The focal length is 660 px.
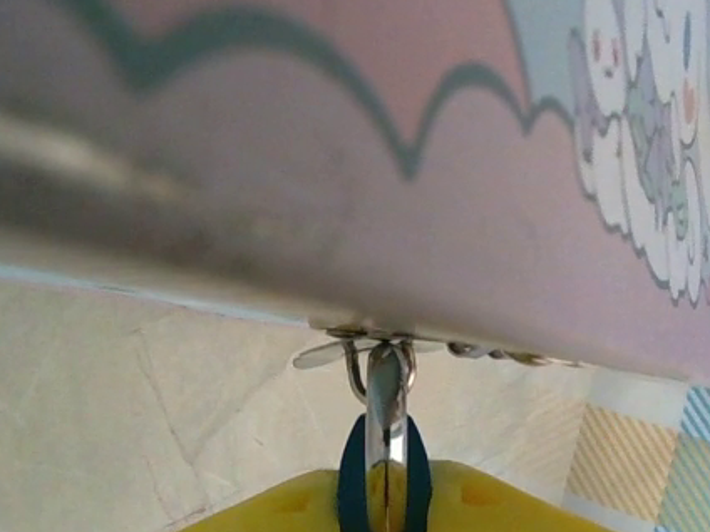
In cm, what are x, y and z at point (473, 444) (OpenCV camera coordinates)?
(6.1, 9.2, 34.0)

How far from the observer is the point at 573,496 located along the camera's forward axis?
0.637 m

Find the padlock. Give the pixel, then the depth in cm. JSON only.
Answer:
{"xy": [384, 429], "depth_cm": 7.8}

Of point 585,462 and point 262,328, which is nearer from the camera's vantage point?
point 262,328

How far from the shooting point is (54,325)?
124mm

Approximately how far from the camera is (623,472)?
617 mm

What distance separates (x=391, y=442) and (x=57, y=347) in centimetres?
7.7

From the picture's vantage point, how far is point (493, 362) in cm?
33.9

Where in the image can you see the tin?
(270, 102)

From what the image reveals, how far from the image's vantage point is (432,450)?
0.295 m

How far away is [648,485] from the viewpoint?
0.604 metres

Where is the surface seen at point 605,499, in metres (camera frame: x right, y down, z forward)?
(0.240, 0.224, 0.622)

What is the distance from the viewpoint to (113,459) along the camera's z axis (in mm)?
143

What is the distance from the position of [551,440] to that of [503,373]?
16.8 centimetres

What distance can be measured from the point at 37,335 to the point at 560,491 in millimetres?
534

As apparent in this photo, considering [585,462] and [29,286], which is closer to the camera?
[29,286]

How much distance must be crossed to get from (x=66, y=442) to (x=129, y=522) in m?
0.031

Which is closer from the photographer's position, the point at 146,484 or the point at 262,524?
the point at 262,524

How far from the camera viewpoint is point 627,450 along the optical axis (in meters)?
0.617
